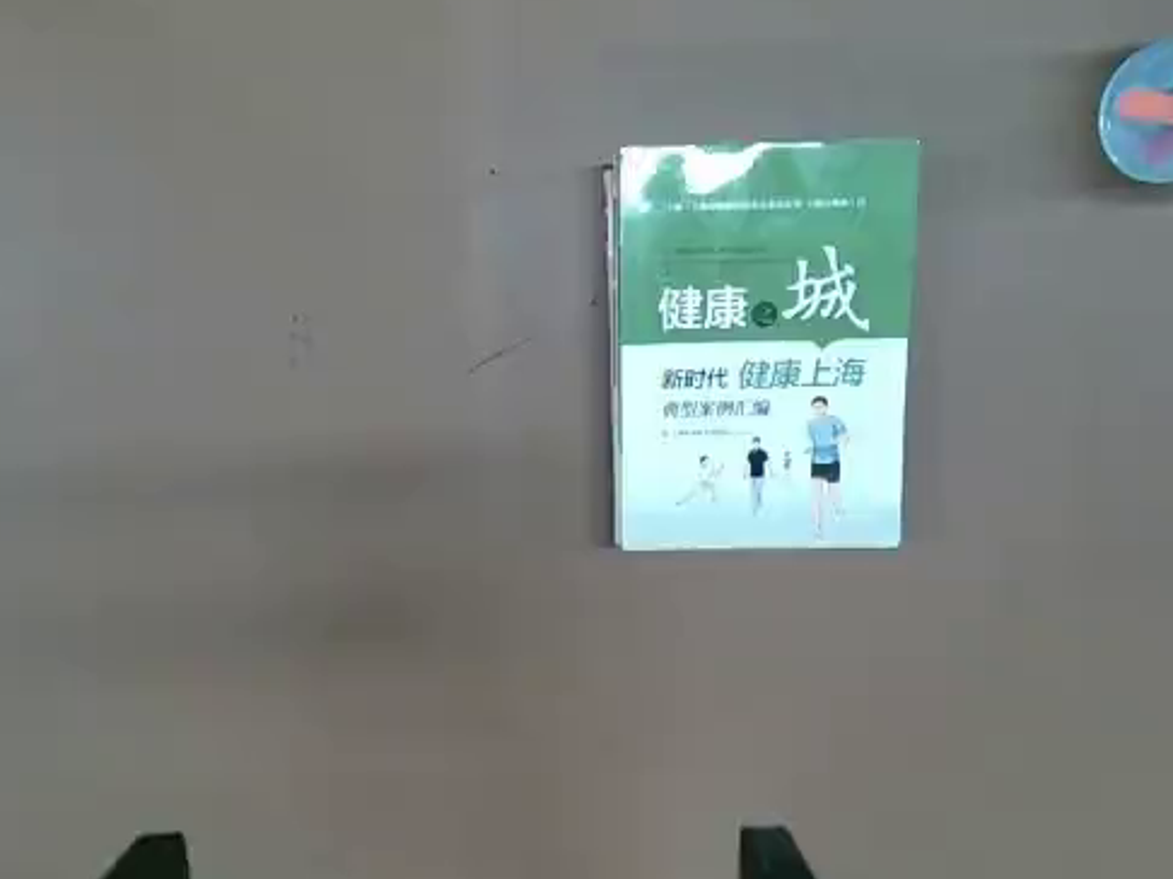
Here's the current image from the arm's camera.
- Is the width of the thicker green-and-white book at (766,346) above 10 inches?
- Nope
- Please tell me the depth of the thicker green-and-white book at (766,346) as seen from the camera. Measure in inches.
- 22.0 inches
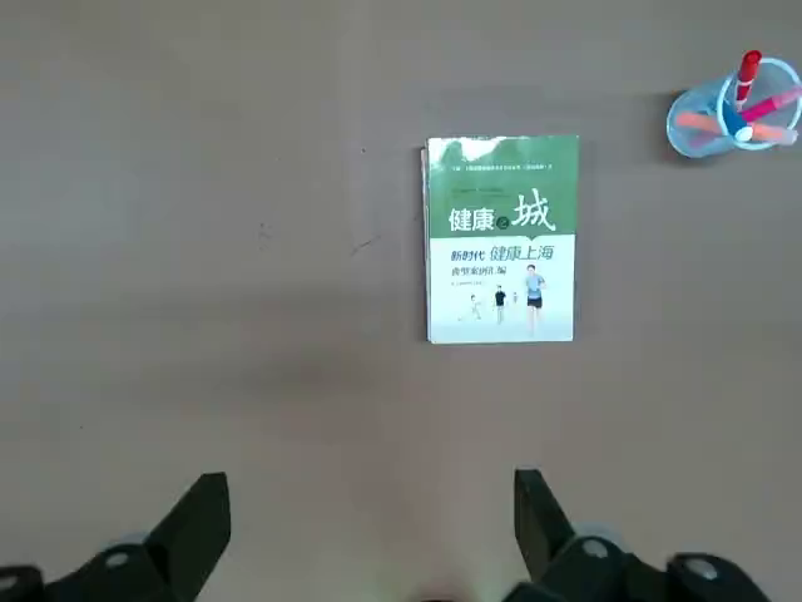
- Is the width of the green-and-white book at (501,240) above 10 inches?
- Nope
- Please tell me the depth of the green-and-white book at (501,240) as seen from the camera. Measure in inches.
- 22.5 inches
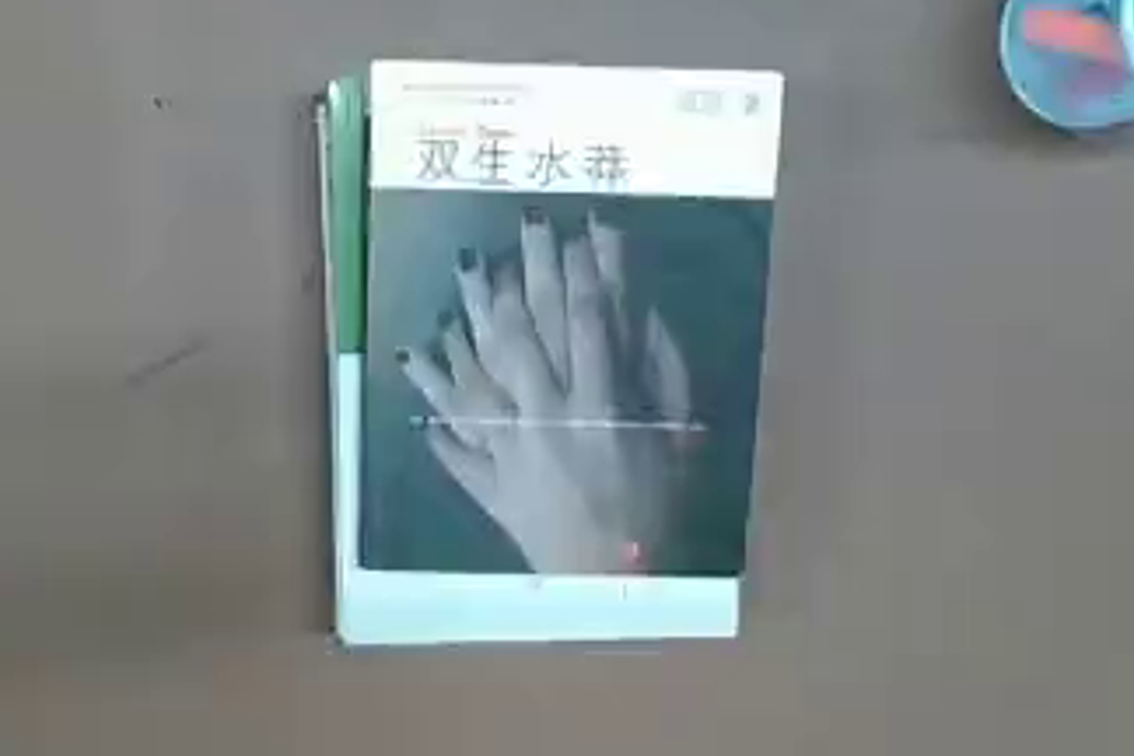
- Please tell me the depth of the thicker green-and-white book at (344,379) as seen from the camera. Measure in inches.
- 22.6 inches
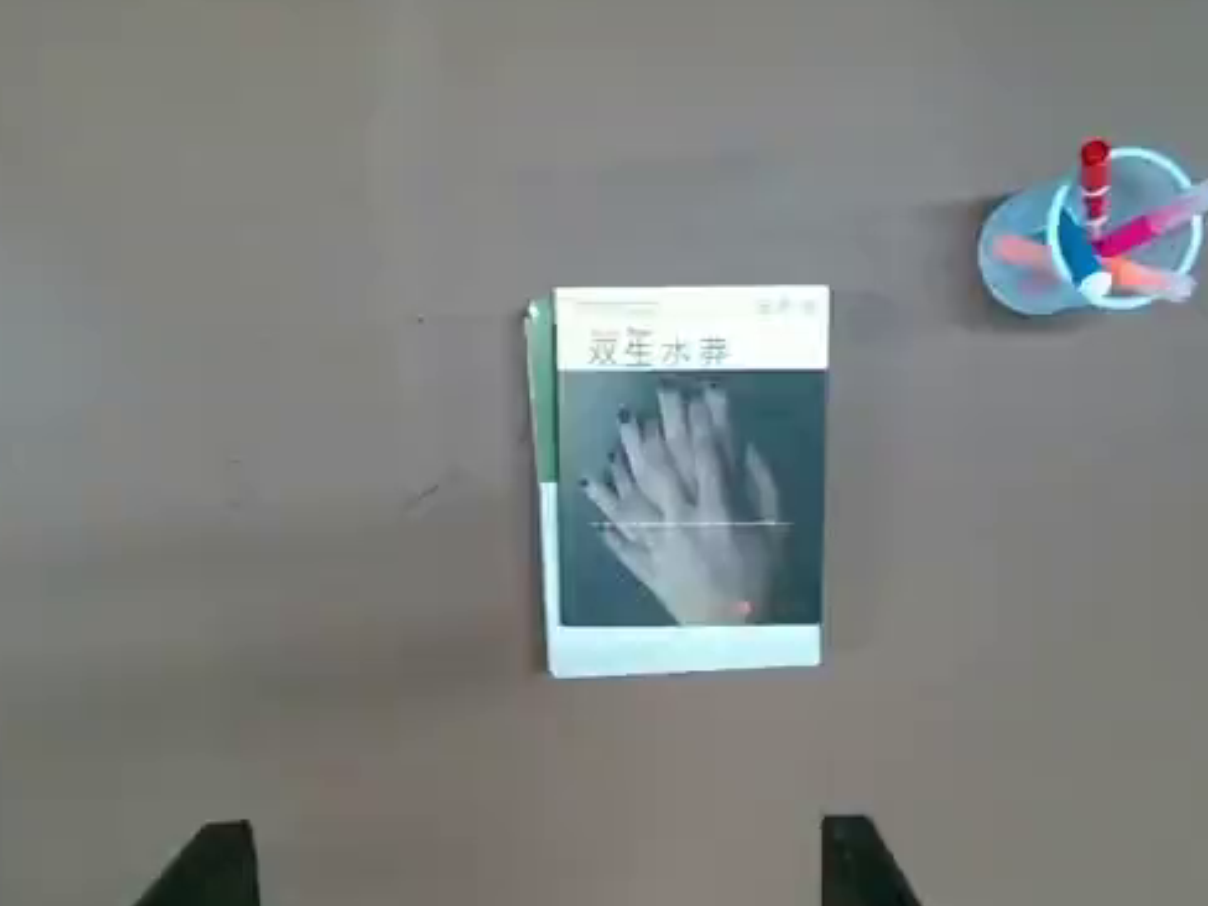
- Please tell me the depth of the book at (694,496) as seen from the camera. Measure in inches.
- 23.6 inches
